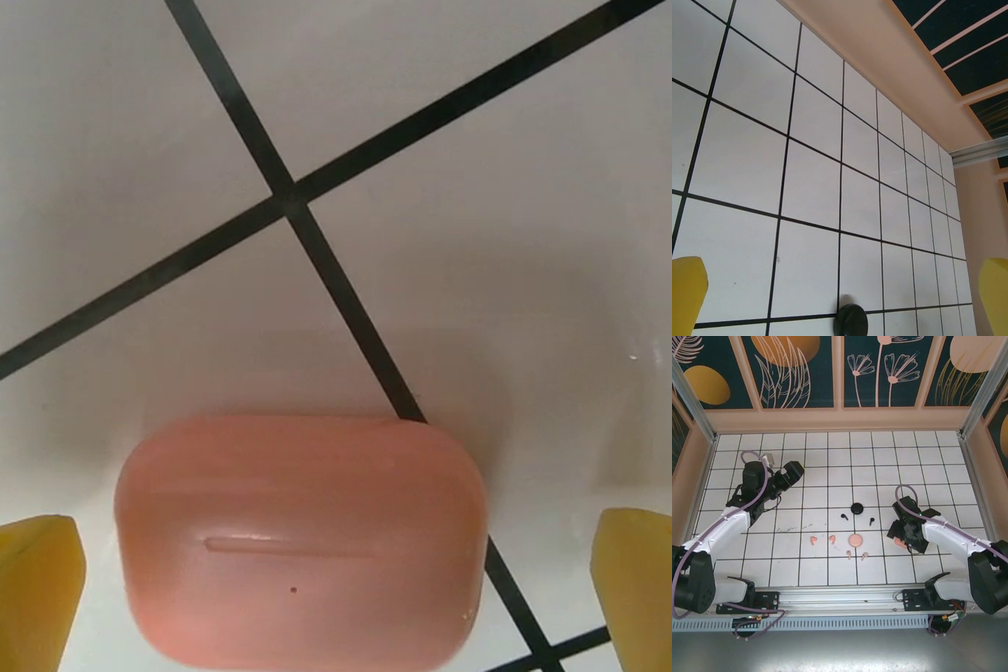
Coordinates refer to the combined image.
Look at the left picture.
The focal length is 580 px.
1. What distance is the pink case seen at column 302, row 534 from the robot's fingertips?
~0.3 inches
